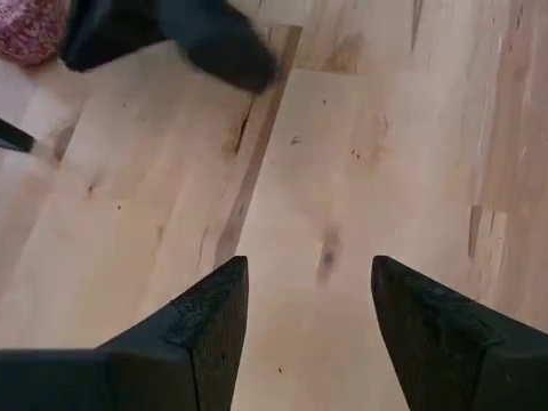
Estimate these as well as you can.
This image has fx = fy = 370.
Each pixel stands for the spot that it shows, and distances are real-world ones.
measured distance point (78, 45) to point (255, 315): 173 millimetres
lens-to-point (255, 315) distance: 193 millimetres
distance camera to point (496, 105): 204 millimetres
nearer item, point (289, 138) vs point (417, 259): point (417, 259)
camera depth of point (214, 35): 132 millimetres
